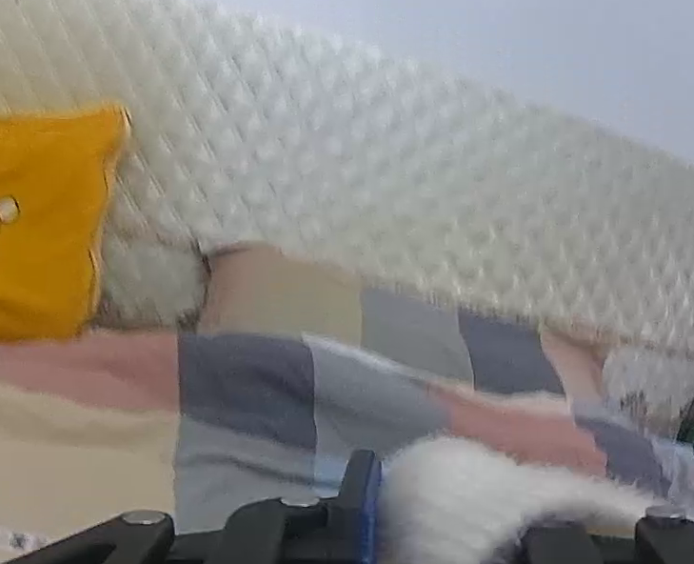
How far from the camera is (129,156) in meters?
1.082

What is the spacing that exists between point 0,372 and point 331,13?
0.767 meters

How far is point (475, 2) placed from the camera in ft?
3.858

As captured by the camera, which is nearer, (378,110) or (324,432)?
(324,432)

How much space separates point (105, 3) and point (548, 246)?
2.806 feet

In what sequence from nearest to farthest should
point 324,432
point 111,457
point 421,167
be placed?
point 111,457
point 324,432
point 421,167

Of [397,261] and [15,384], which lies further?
[397,261]

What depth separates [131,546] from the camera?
0.089 meters

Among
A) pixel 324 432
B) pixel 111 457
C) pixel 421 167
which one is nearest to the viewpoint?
pixel 111 457

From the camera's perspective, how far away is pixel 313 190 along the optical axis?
114.7cm

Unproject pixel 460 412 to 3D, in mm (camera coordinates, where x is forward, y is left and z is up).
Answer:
(928, -148, -170)

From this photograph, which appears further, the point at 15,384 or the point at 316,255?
the point at 316,255

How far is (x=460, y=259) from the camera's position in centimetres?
121.3

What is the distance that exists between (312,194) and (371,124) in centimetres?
14.8

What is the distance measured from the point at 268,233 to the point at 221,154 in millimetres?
148

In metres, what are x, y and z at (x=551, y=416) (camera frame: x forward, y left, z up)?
(1.002, -0.296, -0.195)

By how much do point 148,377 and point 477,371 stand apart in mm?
490

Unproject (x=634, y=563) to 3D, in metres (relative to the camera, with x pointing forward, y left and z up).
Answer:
(0.087, -0.039, -0.039)

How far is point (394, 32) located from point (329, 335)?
0.532 metres

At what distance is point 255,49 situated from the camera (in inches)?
42.81

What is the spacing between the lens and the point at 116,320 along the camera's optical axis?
3.690 feet

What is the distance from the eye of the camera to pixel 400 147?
3.802ft

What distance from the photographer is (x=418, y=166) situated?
3.837ft
